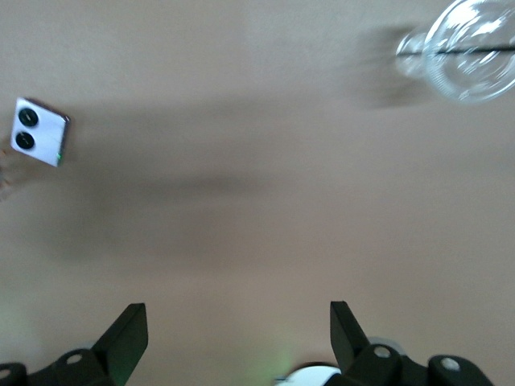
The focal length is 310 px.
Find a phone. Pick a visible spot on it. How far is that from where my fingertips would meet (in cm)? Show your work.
Where the fingertips would meet: pixel (239, 307), depth ≈ 16.4 cm
Phone: pixel (40, 128), depth ≈ 48.2 cm
Forward = object depth − fingertip depth = 48.2 − 16.4 = 31.8 cm
Right of the fingertips ≈ -33.1 cm
Down from the fingertips ≈ -16.3 cm
Total distance = √(forward² + right² + down²) = √(31.8² + (-33.1)² + (-16.3)²) = 48.7 cm
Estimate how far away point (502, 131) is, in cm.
43.2
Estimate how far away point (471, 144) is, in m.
0.442
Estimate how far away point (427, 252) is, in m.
0.516
